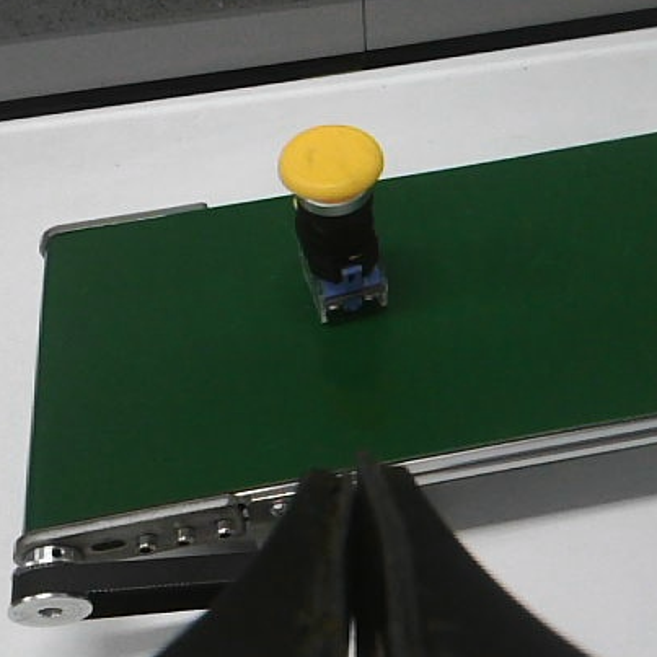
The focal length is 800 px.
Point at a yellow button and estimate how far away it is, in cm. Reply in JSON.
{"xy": [333, 162], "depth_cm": 27.9}
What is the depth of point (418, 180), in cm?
38.4
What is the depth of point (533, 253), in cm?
35.2
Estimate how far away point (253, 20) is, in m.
0.515
